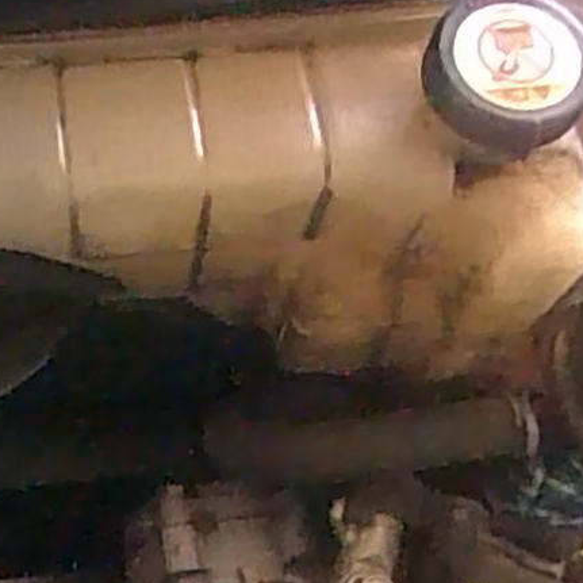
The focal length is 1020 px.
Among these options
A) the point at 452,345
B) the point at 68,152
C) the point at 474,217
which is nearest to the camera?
the point at 68,152

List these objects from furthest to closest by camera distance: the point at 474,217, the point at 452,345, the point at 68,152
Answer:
the point at 452,345 → the point at 474,217 → the point at 68,152

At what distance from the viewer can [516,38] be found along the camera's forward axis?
31.4cm

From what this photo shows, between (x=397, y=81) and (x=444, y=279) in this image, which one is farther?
(x=444, y=279)

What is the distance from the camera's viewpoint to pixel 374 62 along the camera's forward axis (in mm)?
335

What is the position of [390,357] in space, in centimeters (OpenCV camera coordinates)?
(3.9, 2.7, 41.3)

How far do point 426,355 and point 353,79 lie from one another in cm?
12.2

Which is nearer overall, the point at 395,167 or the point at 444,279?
the point at 395,167

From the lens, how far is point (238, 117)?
0.321 meters

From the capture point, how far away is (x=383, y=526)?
16.68 inches

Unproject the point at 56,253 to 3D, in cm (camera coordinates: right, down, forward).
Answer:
(-7.7, -1.3, 33.3)

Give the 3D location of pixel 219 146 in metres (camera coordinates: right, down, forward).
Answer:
(-0.022, -0.044, 0.317)

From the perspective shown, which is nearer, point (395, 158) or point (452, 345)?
point (395, 158)

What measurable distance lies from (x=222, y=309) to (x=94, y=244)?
0.083 m

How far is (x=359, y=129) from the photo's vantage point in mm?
328

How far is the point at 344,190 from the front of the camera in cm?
32.7

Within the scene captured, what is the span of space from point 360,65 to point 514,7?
4.9 centimetres

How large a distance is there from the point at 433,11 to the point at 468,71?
0.123 ft

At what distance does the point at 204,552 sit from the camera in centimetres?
43.9

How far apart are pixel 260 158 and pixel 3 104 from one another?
3.15 inches

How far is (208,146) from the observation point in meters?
0.316

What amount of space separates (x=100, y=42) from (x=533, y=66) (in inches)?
5.18

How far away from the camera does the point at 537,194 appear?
33.3 cm
